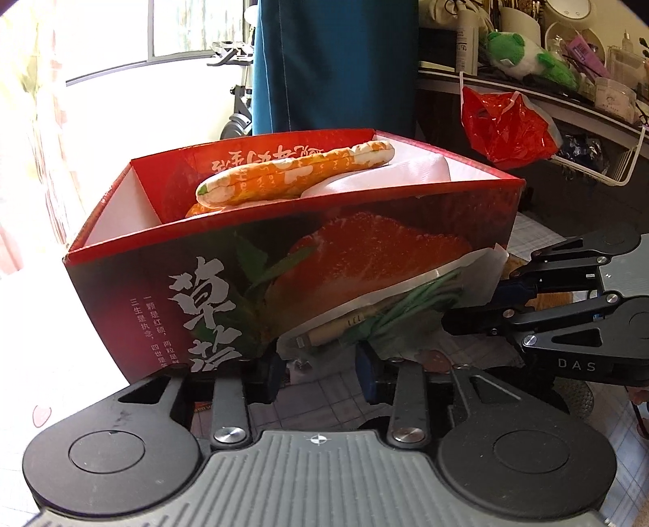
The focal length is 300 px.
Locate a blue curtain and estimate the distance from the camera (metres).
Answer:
[337, 61], 0.403 metres

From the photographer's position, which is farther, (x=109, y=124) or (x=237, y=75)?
(x=237, y=75)

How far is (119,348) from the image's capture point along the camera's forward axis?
128 mm

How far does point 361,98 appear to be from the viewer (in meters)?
0.44

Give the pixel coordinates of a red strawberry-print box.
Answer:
(365, 260)

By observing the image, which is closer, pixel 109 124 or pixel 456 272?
pixel 456 272

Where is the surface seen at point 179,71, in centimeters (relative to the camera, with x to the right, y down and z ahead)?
(-89.7, -130.2, 147.7)

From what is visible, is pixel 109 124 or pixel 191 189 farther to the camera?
pixel 109 124

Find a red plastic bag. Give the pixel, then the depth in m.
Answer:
[507,126], 0.359 m

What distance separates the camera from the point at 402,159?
1.062ft

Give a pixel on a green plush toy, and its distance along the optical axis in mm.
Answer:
(527, 57), 364 mm

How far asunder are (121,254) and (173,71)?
2.04m

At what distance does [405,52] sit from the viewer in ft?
1.32

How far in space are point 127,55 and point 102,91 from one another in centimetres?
31.7

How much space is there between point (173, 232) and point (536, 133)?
0.49m

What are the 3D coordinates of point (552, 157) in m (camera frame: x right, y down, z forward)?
(0.373, -0.186, 0.352)

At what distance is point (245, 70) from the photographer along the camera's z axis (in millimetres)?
1396

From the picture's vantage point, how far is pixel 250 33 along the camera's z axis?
1643mm

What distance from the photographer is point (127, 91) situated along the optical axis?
1.32 m

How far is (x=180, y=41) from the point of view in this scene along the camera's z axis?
144.0 centimetres

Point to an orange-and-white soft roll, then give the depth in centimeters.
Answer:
(296,178), 22.7 centimeters

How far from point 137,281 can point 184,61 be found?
2081mm
